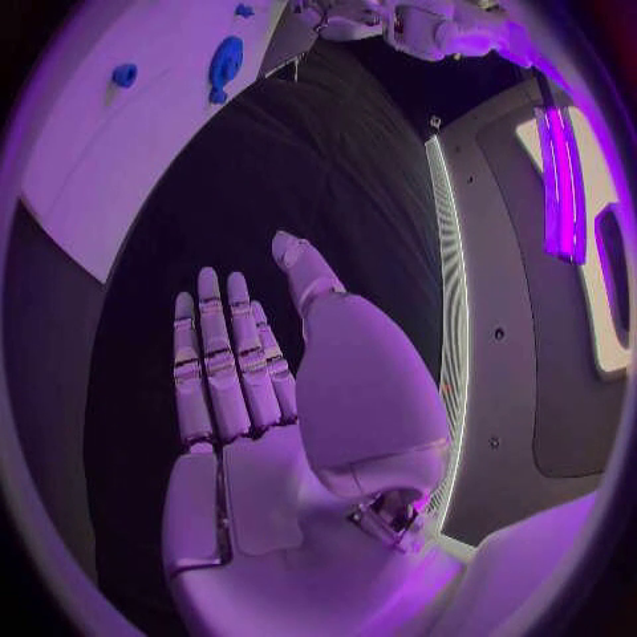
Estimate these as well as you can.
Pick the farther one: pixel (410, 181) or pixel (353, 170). pixel (410, 181)
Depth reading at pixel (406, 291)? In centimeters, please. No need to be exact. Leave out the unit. 106
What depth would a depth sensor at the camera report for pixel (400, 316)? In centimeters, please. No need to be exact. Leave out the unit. 100
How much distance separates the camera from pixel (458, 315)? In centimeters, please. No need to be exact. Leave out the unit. 133
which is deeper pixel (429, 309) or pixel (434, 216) pixel (434, 216)
